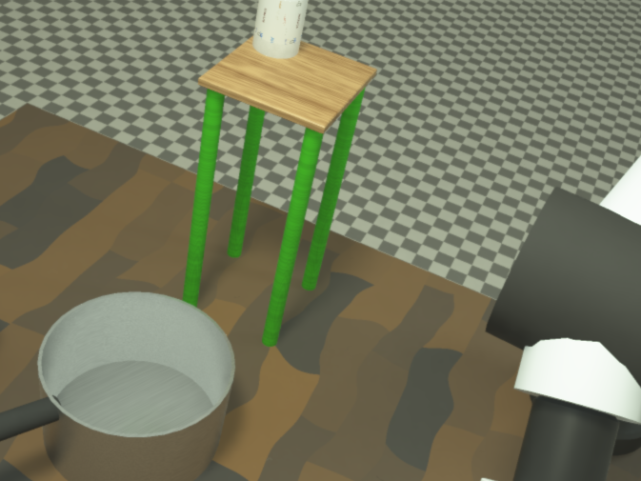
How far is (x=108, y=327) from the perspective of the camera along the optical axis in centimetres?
83.4

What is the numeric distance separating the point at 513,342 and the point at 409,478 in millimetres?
331

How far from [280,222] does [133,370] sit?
0.312 meters

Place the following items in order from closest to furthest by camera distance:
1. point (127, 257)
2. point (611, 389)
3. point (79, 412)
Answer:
point (611, 389)
point (79, 412)
point (127, 257)

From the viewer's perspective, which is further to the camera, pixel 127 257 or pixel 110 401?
pixel 127 257

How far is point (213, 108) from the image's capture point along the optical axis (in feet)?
2.587

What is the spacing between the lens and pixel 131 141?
7.687 ft

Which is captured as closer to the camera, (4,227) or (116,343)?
(116,343)

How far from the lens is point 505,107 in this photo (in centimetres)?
289.4

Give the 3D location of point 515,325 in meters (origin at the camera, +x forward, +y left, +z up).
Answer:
(0.526, -0.119, -0.052)

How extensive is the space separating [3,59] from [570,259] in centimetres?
236.5

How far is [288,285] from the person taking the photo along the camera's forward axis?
2.876 ft

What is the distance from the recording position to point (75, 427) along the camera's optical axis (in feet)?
2.299

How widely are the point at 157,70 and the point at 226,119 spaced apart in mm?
318

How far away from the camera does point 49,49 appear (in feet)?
8.638

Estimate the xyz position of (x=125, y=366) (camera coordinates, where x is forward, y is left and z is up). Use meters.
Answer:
(0.867, 0.196, -0.126)

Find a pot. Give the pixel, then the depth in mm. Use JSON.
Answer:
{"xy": [121, 390], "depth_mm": 843}

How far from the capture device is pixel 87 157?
112.8 cm
